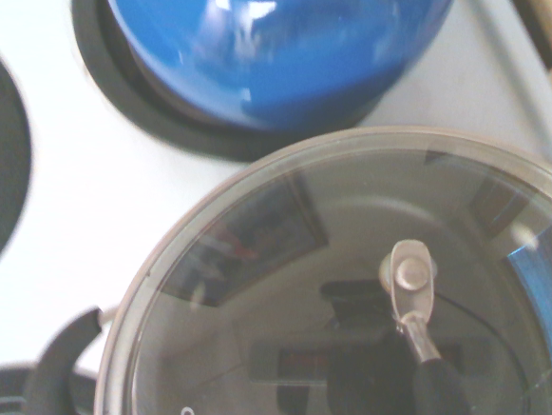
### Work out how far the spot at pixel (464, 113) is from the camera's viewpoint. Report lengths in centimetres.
32.4 centimeters

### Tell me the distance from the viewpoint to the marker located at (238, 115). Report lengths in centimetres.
can't see any marker

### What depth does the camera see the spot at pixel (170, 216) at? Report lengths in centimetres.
31.2 centimeters

